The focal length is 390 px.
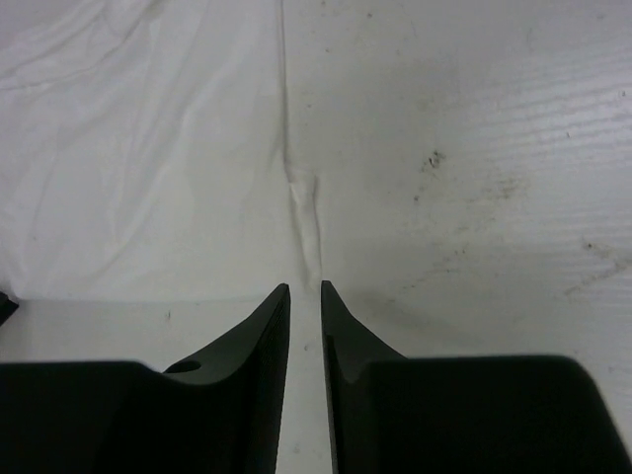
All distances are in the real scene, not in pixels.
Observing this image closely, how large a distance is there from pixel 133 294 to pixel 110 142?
11.2 centimetres

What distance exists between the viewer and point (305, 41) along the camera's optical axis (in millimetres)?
197

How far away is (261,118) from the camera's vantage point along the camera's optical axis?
0.702 ft

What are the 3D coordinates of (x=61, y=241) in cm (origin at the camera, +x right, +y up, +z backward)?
(-21.4, -0.1, -32.2)

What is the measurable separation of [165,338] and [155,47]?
0.635ft

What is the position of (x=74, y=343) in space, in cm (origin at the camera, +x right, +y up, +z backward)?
(-20.5, -8.6, -32.3)

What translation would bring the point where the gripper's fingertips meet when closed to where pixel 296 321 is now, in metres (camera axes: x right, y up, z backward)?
(-0.006, -0.025, -0.063)

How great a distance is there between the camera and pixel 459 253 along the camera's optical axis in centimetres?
16.8

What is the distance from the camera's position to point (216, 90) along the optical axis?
0.228 meters

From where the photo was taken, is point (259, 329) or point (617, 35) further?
point (617, 35)

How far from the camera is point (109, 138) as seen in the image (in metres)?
0.281

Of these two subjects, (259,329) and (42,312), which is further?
(42,312)

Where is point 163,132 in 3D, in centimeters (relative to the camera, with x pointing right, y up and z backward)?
(-10.1, 7.0, -25.3)

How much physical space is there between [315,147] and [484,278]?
10.2 cm

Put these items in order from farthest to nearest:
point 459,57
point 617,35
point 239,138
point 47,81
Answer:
point 47,81 → point 239,138 → point 459,57 → point 617,35

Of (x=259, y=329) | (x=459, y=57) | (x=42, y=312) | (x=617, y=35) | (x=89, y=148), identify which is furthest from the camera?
(x=42, y=312)

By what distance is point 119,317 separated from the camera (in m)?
0.289

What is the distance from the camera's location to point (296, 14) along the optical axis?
0.652 ft

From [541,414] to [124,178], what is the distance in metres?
0.296

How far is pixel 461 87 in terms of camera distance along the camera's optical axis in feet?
0.534

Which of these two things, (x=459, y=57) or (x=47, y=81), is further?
(x=47, y=81)

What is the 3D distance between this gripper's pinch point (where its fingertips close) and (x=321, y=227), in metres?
0.058

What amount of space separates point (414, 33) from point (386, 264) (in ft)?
0.343

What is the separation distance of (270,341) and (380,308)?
0.342ft

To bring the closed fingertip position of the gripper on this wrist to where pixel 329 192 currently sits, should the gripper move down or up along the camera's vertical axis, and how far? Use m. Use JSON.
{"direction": "up", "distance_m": 0.044}

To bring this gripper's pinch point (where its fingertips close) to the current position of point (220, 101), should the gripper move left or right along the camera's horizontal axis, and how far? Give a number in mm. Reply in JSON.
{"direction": "left", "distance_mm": 52}

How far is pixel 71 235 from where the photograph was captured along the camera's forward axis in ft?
1.028
